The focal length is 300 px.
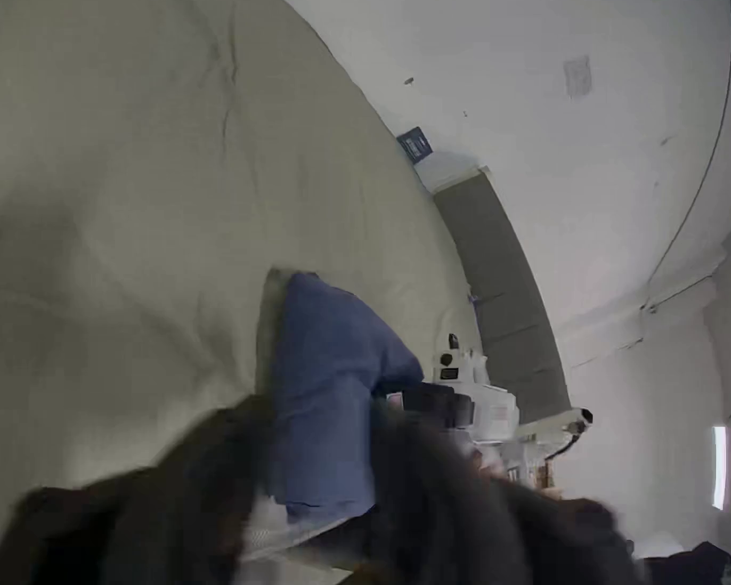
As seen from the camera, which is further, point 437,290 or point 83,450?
point 437,290

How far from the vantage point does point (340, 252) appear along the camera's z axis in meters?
0.328

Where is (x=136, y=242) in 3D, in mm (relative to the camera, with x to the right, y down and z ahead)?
(-116, -25, 123)

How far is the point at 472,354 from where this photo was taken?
0.954m

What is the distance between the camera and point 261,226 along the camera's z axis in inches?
8.65

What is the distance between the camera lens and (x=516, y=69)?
95.3 cm

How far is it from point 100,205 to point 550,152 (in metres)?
1.859

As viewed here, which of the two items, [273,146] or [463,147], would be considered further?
[463,147]

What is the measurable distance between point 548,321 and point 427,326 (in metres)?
0.688

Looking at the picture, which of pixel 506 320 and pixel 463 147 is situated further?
pixel 463 147

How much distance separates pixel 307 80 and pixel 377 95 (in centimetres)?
75.9

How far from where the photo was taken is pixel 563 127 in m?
1.218

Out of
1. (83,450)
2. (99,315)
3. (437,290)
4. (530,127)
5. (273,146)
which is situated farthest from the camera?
(530,127)

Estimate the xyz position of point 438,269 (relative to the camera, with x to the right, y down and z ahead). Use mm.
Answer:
(214, -64, 868)

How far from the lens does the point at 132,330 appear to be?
11.3cm

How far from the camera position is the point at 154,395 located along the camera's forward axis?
0.116m

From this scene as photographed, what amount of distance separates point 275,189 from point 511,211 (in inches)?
75.30

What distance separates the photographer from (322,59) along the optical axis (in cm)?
62.2

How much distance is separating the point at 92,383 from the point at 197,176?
5.67 inches

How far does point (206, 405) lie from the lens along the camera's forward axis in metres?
0.141

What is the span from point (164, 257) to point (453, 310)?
833 millimetres

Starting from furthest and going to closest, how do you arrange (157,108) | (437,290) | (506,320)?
(506,320), (437,290), (157,108)

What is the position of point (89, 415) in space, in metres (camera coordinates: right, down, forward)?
(-0.112, 0.055, 0.083)
